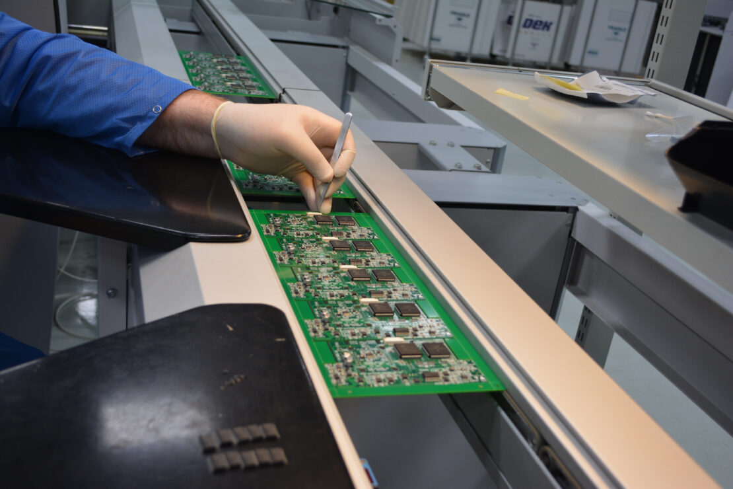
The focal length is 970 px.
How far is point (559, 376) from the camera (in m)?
0.710
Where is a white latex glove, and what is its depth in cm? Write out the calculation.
Pixel: (284, 145)
Edge pixels: (214, 116), (347, 169)
Size in pixels = √((347 − 214)² + (169 − 116)²) = 143 px
True size ≈ 14.0 cm
Depth = focal length × true size / size in pixels = 970 × 14.0 / 143 = 95.0 cm
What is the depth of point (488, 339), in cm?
74.8
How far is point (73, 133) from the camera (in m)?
0.986
